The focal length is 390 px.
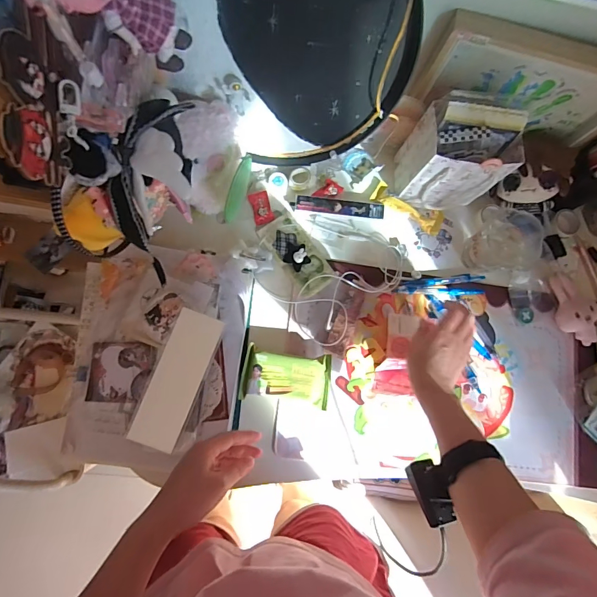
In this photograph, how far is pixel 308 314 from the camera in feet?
1.924

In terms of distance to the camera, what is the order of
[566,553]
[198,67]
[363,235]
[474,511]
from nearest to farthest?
[566,553]
[474,511]
[198,67]
[363,235]

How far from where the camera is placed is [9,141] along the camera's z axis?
223mm

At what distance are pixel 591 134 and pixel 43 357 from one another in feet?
3.068

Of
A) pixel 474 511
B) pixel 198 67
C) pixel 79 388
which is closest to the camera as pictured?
pixel 474 511

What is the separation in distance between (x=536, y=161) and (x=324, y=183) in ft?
1.051

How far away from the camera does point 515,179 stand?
0.599m

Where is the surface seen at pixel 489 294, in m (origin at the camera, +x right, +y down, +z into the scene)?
(0.310, -0.007, 0.619)

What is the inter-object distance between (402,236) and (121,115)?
1.498ft

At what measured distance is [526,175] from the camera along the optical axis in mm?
584

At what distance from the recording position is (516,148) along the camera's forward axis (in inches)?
20.36

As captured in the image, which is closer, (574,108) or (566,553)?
(566,553)

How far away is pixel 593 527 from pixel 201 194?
955 mm

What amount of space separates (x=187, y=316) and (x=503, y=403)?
0.495m

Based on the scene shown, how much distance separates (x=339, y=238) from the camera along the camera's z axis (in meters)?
0.613

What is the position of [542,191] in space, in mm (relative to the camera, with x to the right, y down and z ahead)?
(375, -163, 587)

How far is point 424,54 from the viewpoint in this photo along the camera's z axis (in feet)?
1.634

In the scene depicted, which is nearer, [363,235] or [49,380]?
[363,235]

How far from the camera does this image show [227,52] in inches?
18.24

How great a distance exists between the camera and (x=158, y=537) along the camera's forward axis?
0.351 m

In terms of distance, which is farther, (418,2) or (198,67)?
(198,67)

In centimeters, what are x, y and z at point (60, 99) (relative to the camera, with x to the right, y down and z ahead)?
(-15.7, -13.1, 26.0)

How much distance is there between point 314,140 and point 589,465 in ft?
2.149
